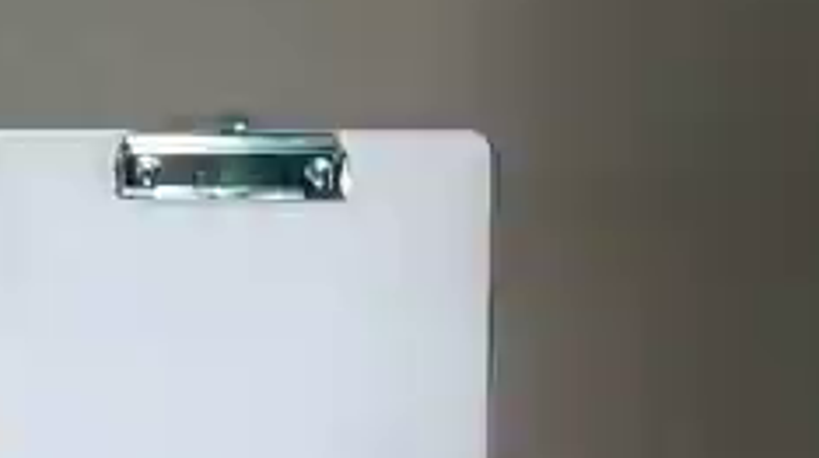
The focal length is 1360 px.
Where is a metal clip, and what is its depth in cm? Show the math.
Pixel: (215, 166)
Edge pixels: (117, 160), (344, 160)
Size in the image = 344 - 117 = 227 px
Actual size: about 9.8 cm
Depth = focal length * actual size / size in the image = 1360 * 9.8 / 227 = 58.7 cm
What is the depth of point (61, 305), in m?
0.595
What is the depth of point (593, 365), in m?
0.599
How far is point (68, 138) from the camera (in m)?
0.586
